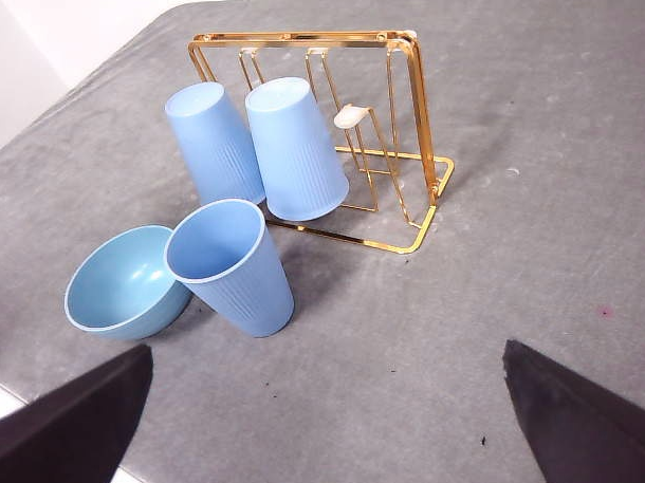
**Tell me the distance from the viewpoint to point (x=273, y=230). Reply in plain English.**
Point (x=273, y=230) sits 51 cm from the camera.

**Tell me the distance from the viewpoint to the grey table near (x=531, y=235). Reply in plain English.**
The grey table near (x=531, y=235) sits 41 cm from the camera.

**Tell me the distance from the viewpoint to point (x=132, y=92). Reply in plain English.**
Point (x=132, y=92) sits 84 cm from the camera.

